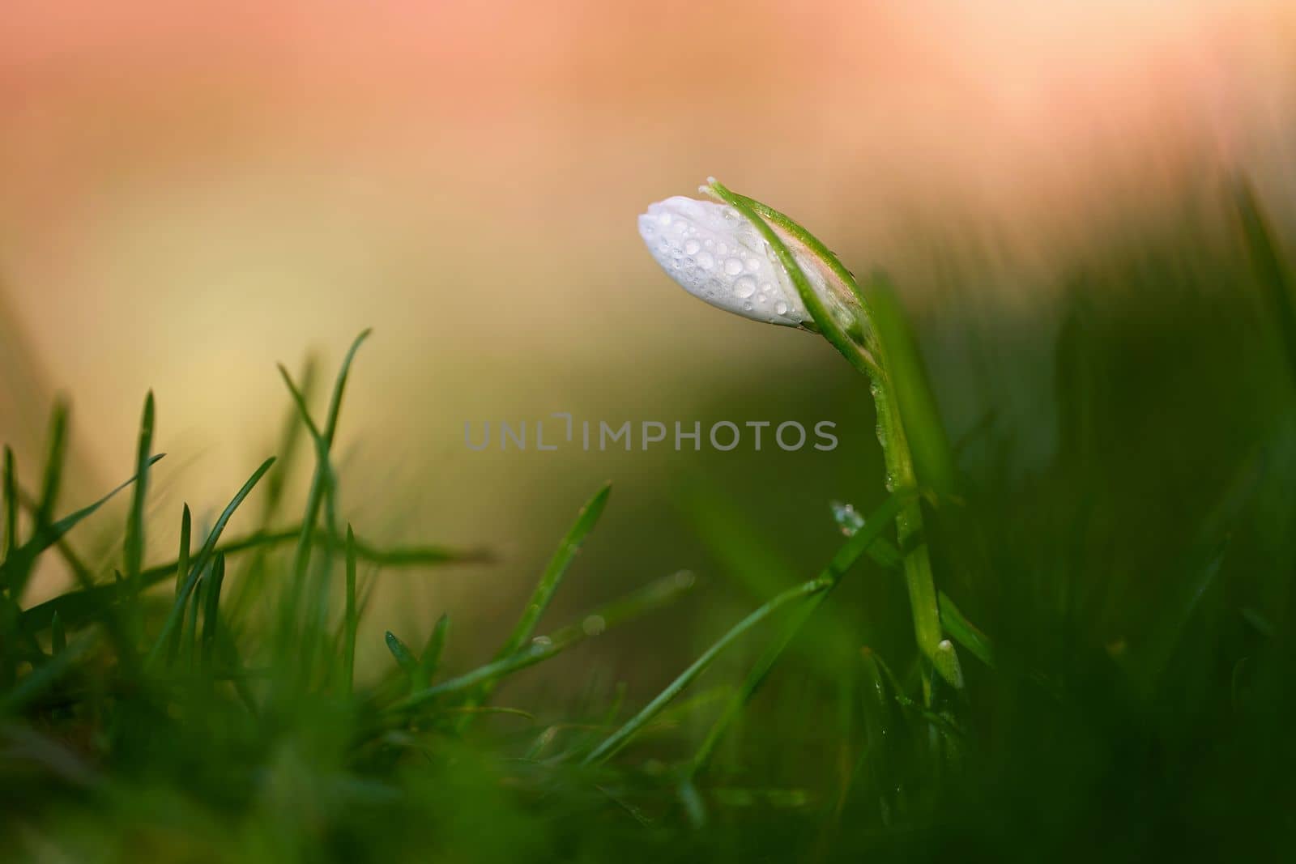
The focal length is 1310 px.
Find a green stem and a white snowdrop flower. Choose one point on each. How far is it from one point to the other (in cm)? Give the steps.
Green stem: pixel (889, 417), depth ~ 11.6 cm
White snowdrop flower: pixel (743, 265), depth ~ 11.9 cm
Offset in the image plane ~ 1.9 cm
Depth offset = 11.9 - 11.6 = 0.3 cm
Distance = sqrt(offset in the image plane**2 + depth offset**2) = sqrt(1.9**2 + 0.3**2) = 1.9 cm
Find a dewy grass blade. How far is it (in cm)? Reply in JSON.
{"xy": [560, 639], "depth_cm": 12.7}
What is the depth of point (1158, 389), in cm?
17.0
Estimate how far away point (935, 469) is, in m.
0.124
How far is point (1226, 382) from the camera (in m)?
0.164
